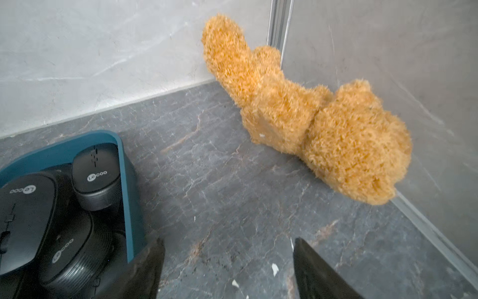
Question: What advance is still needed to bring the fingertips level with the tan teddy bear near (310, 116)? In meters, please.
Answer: 0.144 m forward.

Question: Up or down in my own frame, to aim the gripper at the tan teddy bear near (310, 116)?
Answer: Up.

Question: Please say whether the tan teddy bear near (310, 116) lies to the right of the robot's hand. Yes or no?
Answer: yes

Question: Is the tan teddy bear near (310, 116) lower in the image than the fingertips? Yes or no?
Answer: No.

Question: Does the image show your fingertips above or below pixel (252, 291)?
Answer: Above.

